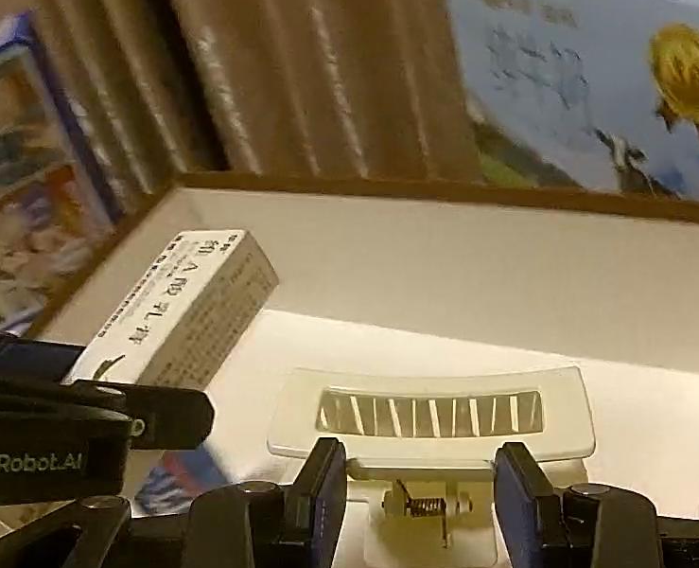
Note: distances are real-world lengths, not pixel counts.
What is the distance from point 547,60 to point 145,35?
4.052 ft

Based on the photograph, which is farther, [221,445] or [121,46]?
[121,46]

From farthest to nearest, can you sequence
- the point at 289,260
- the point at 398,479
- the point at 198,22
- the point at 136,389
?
1. the point at 198,22
2. the point at 289,260
3. the point at 136,389
4. the point at 398,479

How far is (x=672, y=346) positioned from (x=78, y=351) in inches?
11.37

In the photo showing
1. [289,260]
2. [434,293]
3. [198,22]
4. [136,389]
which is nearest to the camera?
[136,389]

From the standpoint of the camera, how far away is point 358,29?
139.3cm

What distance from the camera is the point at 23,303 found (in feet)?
1.882

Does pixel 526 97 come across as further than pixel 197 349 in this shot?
Yes

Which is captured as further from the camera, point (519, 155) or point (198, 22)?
point (198, 22)

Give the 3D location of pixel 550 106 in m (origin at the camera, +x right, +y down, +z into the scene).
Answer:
(0.117, -0.105, 0.398)

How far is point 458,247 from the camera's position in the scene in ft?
1.222

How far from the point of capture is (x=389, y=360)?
43.5 centimetres

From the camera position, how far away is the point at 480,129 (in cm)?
49.1

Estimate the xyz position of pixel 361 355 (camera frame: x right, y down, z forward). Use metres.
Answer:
(0.008, 0.045, 0.446)

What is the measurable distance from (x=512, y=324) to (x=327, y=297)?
0.125 meters

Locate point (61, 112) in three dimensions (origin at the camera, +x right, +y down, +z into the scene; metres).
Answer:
(-0.223, -0.131, 0.503)

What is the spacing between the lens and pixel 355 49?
4.631 ft

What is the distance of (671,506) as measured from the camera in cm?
30.6

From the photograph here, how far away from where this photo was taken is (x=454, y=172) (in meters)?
1.570

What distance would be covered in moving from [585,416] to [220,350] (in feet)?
0.413

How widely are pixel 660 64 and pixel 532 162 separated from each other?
0.508ft

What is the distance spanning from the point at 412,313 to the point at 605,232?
0.476ft

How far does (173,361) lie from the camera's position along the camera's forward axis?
0.722 feet
